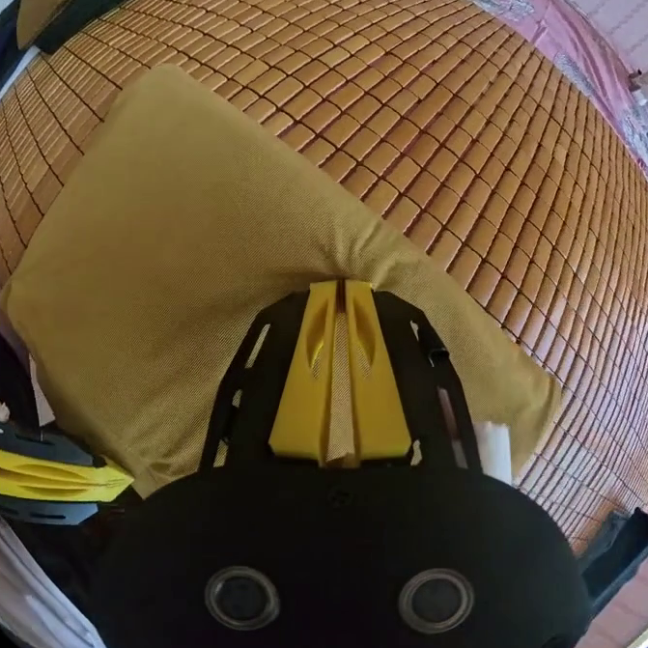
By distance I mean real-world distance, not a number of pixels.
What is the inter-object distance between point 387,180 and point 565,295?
222 millimetres

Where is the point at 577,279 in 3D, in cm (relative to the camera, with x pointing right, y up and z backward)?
(27.8, 3.8, -21.4)

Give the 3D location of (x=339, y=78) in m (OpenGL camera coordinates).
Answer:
(0.011, 0.233, -0.191)

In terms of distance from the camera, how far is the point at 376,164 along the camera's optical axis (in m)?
0.197

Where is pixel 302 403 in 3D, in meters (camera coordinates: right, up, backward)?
(-0.006, -0.022, -0.073)

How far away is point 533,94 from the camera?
0.206 metres

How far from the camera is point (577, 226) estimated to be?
0.214 metres

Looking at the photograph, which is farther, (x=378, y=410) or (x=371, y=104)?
(x=371, y=104)

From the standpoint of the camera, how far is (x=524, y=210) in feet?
0.683

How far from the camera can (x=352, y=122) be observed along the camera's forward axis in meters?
0.195

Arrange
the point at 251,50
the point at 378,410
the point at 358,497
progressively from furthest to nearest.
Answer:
the point at 251,50 > the point at 378,410 > the point at 358,497

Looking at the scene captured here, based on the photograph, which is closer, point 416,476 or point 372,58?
point 416,476

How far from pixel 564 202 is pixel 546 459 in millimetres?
289

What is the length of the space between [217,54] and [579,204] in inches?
17.93

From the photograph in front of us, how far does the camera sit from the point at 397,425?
0.217 feet

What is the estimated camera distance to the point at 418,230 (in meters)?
0.200

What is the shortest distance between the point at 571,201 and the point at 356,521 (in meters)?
0.374

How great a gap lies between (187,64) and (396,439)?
0.353m

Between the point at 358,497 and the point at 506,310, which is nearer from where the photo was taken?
the point at 358,497

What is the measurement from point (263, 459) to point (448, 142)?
0.278 meters

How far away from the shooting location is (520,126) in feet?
0.674

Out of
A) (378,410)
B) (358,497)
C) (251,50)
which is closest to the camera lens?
(358,497)

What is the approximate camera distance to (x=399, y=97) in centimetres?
19.7
